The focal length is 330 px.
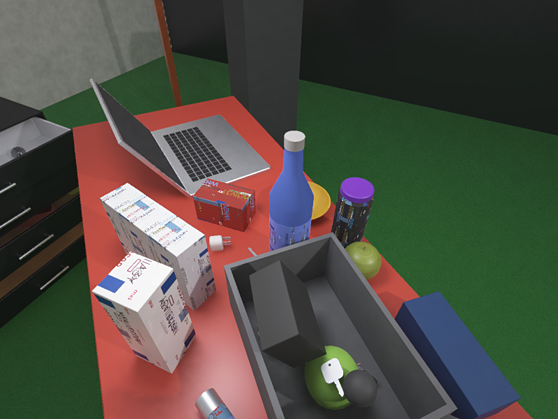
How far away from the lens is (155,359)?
1.639 feet

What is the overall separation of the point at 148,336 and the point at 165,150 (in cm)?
64.2

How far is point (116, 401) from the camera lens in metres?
0.489

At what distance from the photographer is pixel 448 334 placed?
50.1cm

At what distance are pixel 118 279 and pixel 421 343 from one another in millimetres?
458

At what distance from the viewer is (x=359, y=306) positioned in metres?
0.538

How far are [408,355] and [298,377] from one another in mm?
177

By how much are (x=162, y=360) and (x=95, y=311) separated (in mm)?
199

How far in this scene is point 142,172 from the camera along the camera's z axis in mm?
898

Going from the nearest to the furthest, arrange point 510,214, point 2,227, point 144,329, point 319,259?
point 144,329 < point 319,259 < point 2,227 < point 510,214

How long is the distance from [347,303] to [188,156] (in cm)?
60.9

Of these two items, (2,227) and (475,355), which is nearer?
(475,355)

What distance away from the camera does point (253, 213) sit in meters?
0.771

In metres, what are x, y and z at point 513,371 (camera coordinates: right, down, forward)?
(0.868, 0.597, 1.207)

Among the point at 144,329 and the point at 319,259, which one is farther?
the point at 319,259

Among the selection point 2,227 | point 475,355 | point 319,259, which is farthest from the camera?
point 2,227

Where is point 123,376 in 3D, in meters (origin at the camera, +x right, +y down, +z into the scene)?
(-0.245, 0.264, 0.515)

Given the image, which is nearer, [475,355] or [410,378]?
[410,378]

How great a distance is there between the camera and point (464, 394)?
0.441m

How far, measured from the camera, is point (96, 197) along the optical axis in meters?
0.819

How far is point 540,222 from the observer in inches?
69.83

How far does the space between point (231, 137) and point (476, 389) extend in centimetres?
84.2

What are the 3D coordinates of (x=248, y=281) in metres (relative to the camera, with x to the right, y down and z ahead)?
(-0.053, 0.124, 0.567)
